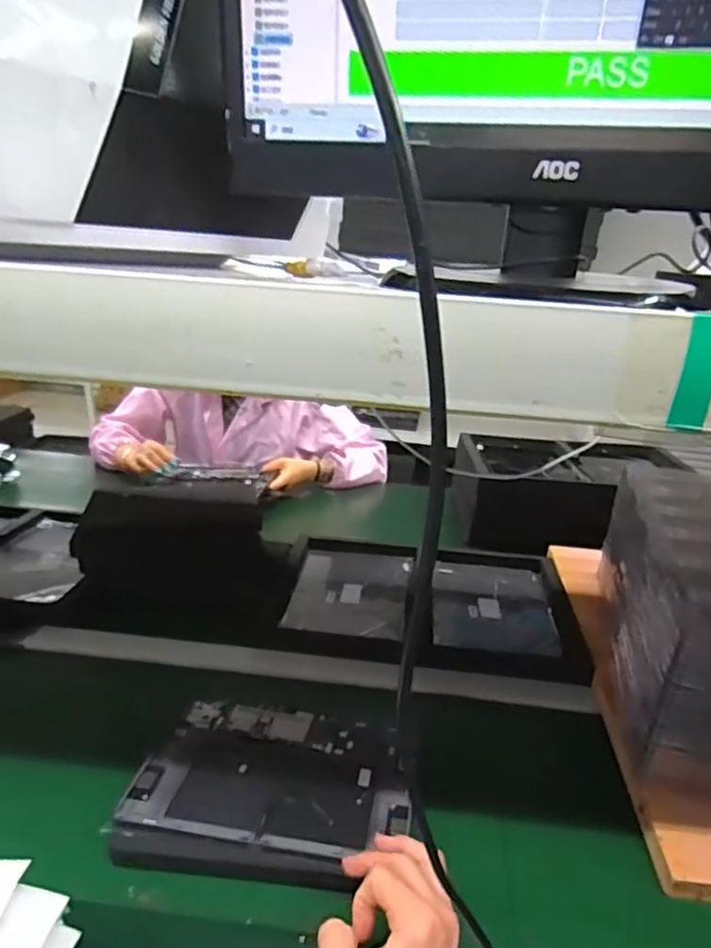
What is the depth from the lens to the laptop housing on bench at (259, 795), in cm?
56.3
